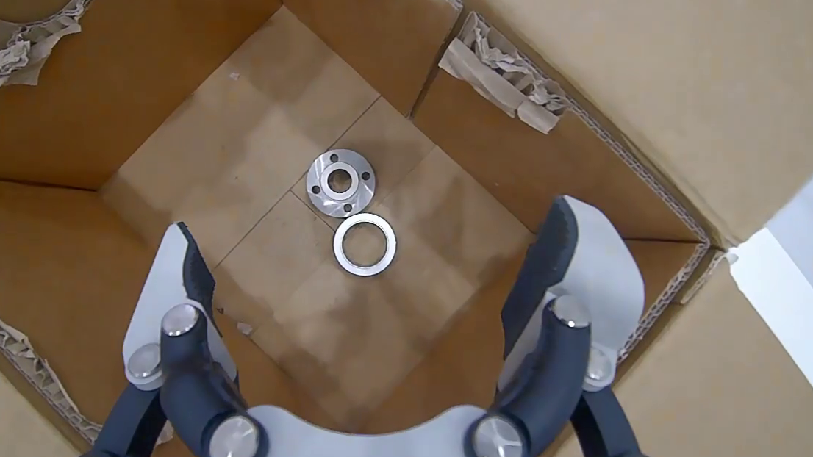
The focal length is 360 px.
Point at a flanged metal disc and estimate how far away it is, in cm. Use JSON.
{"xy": [339, 184], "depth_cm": 30.0}
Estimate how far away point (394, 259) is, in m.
0.299
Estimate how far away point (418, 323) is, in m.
0.295
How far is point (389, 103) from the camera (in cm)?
30.6
